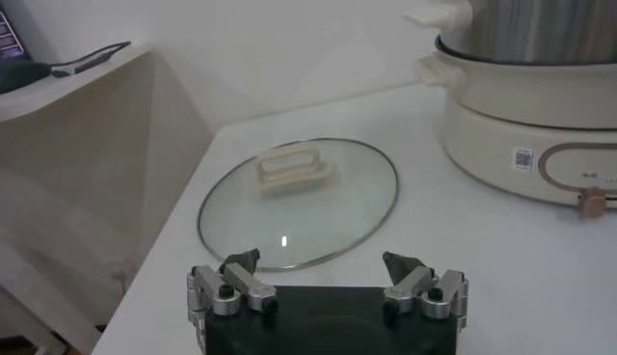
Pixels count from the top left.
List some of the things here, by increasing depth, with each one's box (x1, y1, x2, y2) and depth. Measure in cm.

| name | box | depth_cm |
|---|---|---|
| stainless steel pot | [408, 0, 617, 65] | 25.9 |
| white electric cooker | [406, 0, 617, 217] | 27.2 |
| glass pot lid | [198, 138, 399, 271] | 42.1 |

